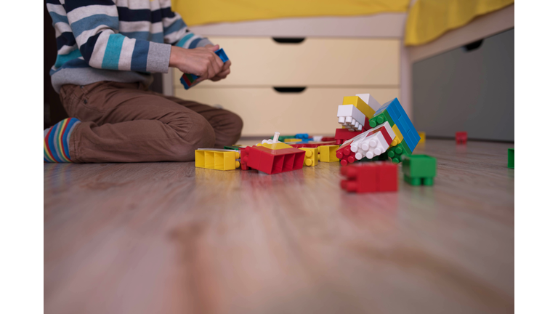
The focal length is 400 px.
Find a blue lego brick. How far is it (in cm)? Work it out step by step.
Location: (402, 122)
Edges: (387, 102), (416, 144)
Span in pixels = sqrt((416 - 387)^2 + (144 - 102)^2) = 51 px
True span: about 8.9 cm
Distance = focal length * true span / span in pixels = 400 * 8.9 / 51 = 69.8 cm
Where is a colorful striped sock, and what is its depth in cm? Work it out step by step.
Location: (58, 140)
Edges: (50, 161), (67, 118)
Span in pixels = sqrt((67 - 50)^2 + (161 - 118)^2) = 46 px
True span: about 9.5 cm
Distance = focal length * true span / span in pixels = 400 * 9.5 / 46 = 82.6 cm
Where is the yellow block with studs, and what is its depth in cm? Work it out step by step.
Location: (217, 159)
Edges: (195, 158), (239, 161)
Span in pixels = sqrt((239 - 195)^2 + (161 - 158)^2) = 44 px
True span: about 7.7 cm
Distance = focal length * true span / span in pixels = 400 * 7.7 / 44 = 70.0 cm
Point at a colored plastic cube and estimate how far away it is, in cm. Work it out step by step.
Location: (370, 177)
Edges: (341, 181), (397, 176)
Span in pixels = sqrt((397 - 341)^2 + (181 - 176)^2) = 56 px
True span: about 6.9 cm
Distance = focal length * true span / span in pixels = 400 * 6.9 / 56 = 49.3 cm
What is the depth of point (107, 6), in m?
0.86
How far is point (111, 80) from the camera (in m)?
0.94
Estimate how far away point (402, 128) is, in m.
0.68
